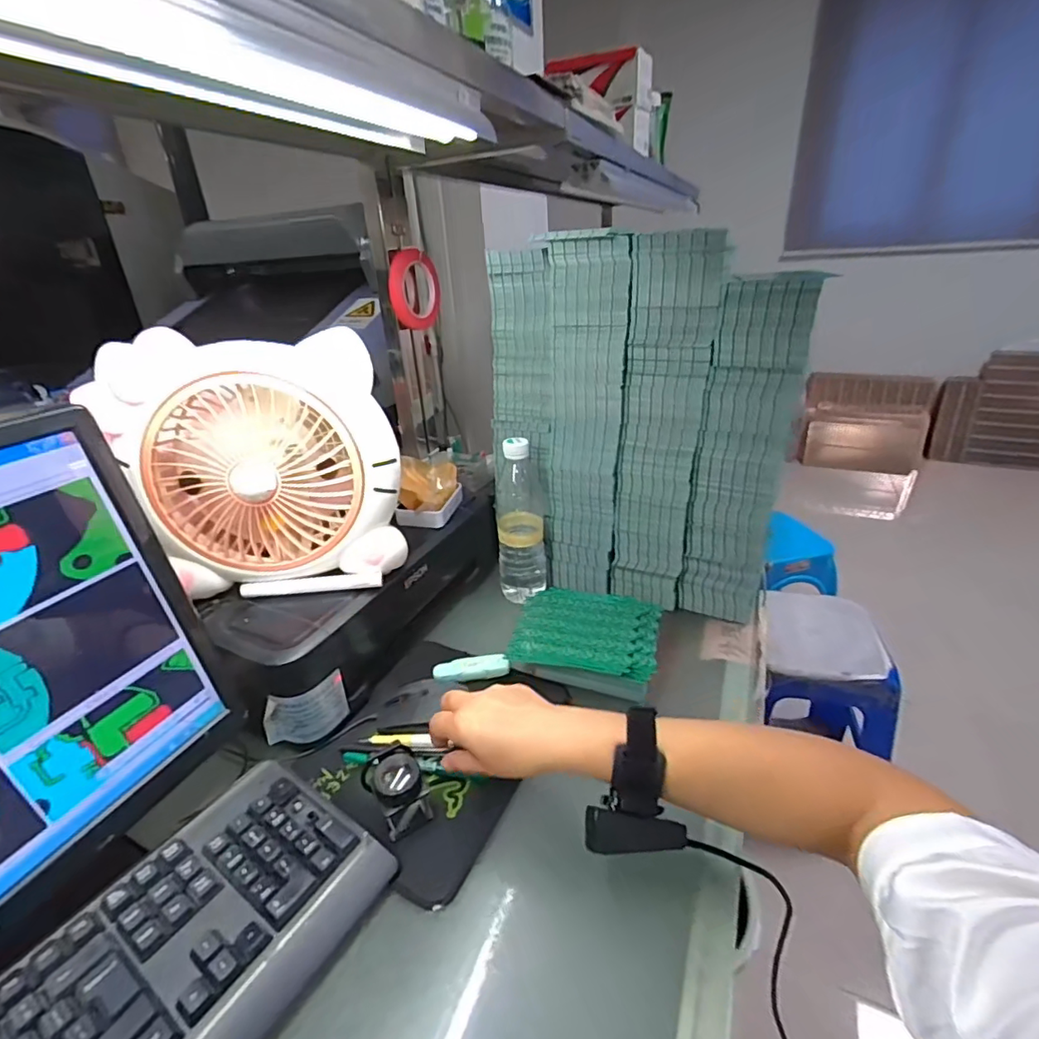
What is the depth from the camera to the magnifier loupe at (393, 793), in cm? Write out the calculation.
Opposite edges: (379, 753), (416, 827)
Physical span parallel to the image plane: about 7.2 cm
Span in the image = sqrt((416 - 379)^2 + (827 - 753)^2) = 83 px
Focal length: about 530 px
Distance from the camera = focal length * physical span / span in the image = 530 * 7.2 / 83 = 46.0 cm
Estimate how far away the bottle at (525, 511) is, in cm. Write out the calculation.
Opposite edges: (511, 437), (523, 605)
Physical span parallel to the image plane: about 23.2 cm
Span in the image = sqrt((523 - 511)^2 + (605 - 437)^2) = 168 px
Distance from the camera = focal length * physical span / span in the image = 530 * 23.2 / 168 = 73.2 cm
